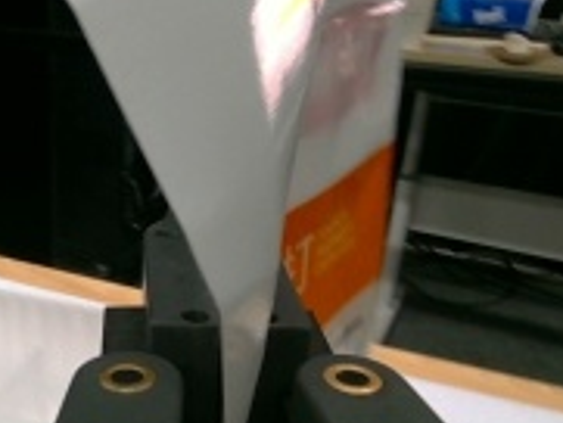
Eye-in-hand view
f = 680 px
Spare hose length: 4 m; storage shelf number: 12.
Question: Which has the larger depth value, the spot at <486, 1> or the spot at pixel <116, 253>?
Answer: the spot at pixel <116, 253>

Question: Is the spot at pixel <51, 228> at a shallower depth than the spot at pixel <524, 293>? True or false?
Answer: true

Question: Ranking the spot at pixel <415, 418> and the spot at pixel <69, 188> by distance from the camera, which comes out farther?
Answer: the spot at pixel <69, 188>

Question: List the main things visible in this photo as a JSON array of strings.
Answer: ["black gripper fingers", "shiny white and orange package", "white surface with a light wood edge", "background table", "blue object", "dark cables"]

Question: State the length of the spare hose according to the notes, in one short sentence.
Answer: The spare hose is 4 m long.

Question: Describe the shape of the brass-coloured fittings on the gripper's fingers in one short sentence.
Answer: They are round rings with a dark hole in the middle.

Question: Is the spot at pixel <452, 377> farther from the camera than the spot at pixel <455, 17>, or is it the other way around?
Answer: the spot at pixel <455, 17>

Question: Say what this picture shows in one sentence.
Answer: A black gripper holds a shiny white package with an orange band, with a table and some cables blurred in the background.

